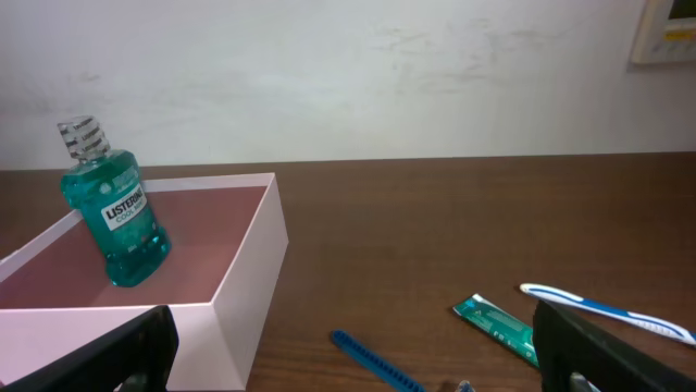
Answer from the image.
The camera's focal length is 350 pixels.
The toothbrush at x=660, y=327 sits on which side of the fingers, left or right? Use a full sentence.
For alignment with the toothbrush at x=660, y=327, the direction of travel is right.

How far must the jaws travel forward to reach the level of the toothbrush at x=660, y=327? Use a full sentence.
In the pointing direction, the distance still to close between the jaws and the toothbrush at x=660, y=327 is 13.7 centimeters.

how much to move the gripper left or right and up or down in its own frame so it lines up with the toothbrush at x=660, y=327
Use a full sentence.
Aligning the claw with the toothbrush at x=660, y=327 in the gripper's frame takes 24.7 centimeters to the right and 13.7 centimeters down.

